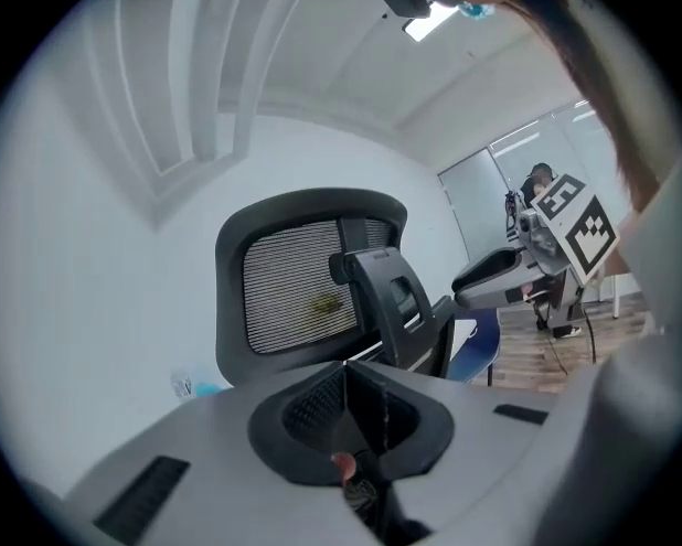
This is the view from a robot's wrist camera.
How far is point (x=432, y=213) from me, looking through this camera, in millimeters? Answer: Close to 1626 millimeters.
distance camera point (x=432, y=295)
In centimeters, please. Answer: Around 135.1 centimeters.
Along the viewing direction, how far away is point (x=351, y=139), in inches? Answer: It's 49.8 inches away.
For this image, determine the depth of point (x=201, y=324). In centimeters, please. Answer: 56.8 centimeters or so.
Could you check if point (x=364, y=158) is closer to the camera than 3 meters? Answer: Yes.
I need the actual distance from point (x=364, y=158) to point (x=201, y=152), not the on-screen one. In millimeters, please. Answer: My estimate is 1210 millimeters.
